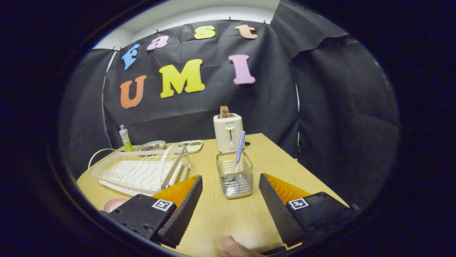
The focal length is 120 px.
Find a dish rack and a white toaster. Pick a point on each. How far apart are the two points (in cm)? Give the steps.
Dish rack: at (149, 170), depth ≈ 33.2 cm
White toaster: at (228, 127), depth ≈ 45.0 cm
Gap across the image ≈ 35.8 cm
Depth gap = 45.0 - 33.2 = 11.8 cm
Total distance = √(gap across the image² + depth gap²) = √(35.8² + 11.8²) = 37.7 cm
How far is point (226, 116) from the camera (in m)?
0.52
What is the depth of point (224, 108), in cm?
52.6
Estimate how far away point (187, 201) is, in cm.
7.8
